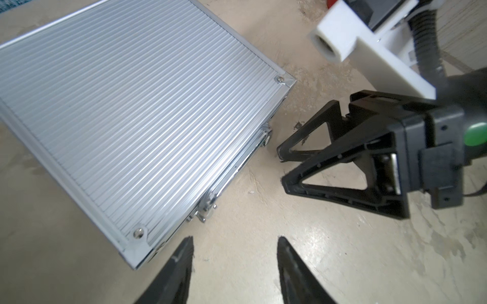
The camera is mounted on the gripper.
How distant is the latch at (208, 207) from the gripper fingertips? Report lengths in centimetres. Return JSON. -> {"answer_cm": 5.8}
